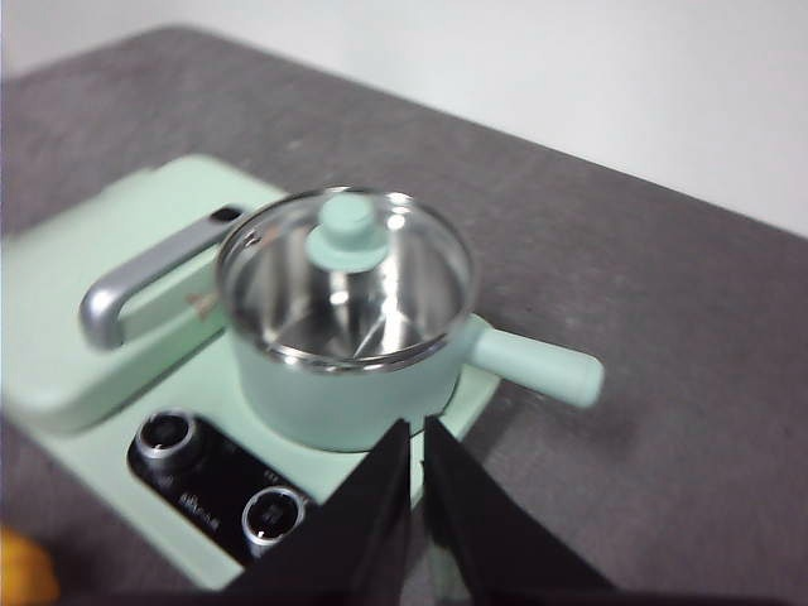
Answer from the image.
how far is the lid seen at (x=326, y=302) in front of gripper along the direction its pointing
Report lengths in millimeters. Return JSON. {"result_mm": 259}
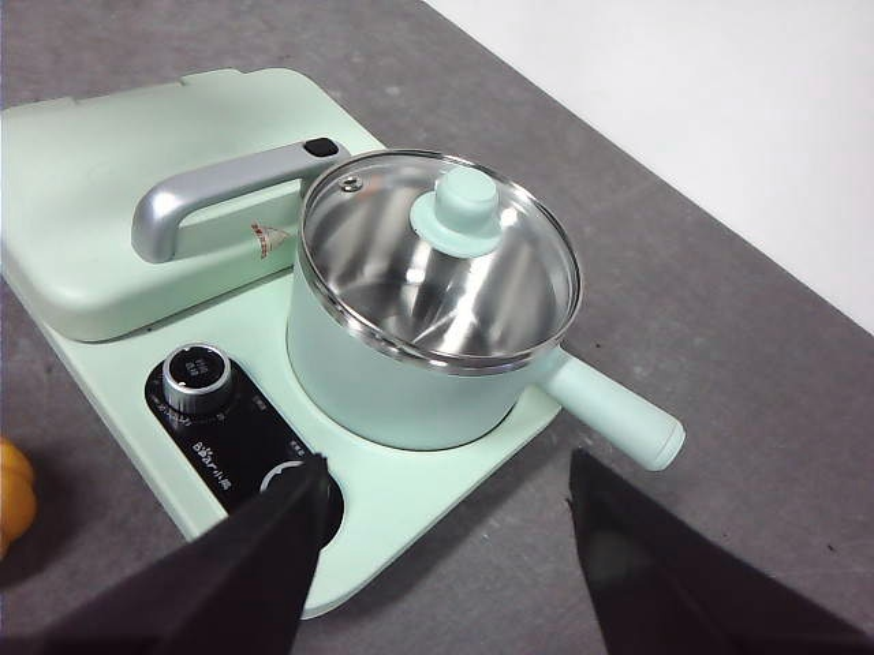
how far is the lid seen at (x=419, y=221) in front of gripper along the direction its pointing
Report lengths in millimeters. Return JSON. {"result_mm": 204}
